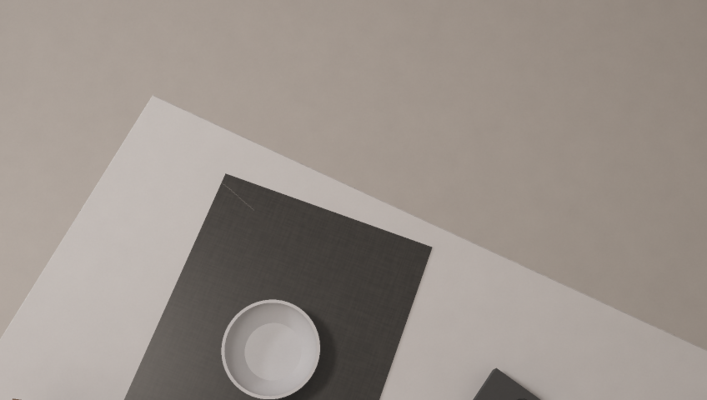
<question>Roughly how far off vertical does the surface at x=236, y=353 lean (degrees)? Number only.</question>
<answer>41</answer>
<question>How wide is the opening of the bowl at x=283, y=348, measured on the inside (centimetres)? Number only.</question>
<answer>9.1</answer>
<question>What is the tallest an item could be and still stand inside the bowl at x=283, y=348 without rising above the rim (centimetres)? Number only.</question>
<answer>2.4</answer>
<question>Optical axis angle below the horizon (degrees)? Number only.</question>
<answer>72</answer>
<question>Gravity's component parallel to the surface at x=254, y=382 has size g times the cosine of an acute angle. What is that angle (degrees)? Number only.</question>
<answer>42</answer>
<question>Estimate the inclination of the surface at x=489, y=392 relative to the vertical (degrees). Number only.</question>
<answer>90</answer>
